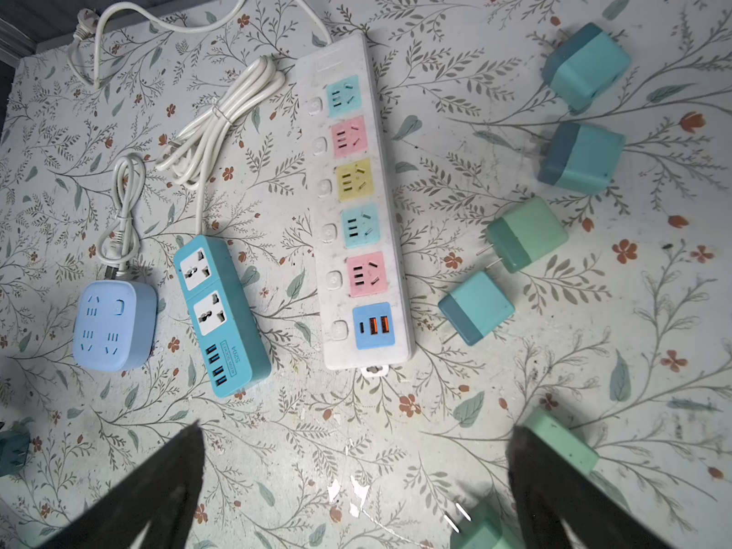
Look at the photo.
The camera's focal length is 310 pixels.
Input: Say the depth of the blue power strip near (234, 353). Measure in cm.
Output: Approx. 30.1 centimetres
Input: How far does the blue power strip near (234, 353) extend at its longest (cm)?
Output: Approx. 15.9 centimetres
